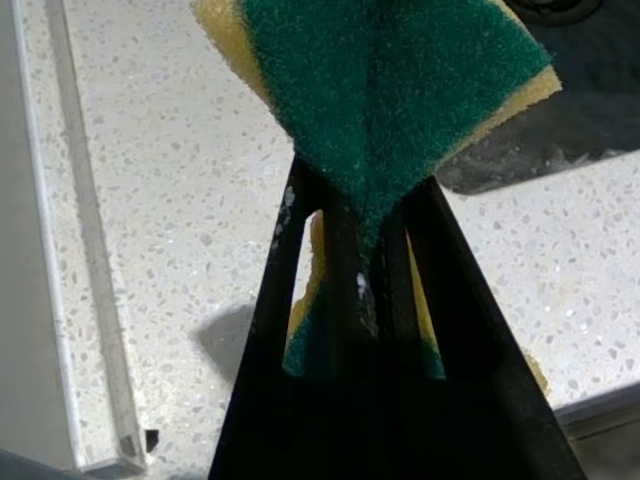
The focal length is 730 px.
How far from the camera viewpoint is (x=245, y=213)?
0.331 m

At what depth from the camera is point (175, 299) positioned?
1.032 ft

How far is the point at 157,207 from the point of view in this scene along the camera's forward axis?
0.330m

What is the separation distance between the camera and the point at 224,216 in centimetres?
33.0

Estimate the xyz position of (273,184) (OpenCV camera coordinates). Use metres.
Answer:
(-0.022, -0.026, 0.333)

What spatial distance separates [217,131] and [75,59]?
0.087 meters

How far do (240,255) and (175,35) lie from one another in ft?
0.423

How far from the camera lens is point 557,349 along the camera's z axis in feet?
0.992

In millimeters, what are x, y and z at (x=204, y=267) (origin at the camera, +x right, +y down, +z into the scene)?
(-51, 12, 320)

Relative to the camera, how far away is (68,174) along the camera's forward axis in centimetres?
33.1

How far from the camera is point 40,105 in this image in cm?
34.4

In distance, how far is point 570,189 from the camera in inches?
12.88

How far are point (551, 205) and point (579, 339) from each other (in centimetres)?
6.0

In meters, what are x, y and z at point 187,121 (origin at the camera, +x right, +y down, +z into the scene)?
(-0.065, -0.058, 0.348)

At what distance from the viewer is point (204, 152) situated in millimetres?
343
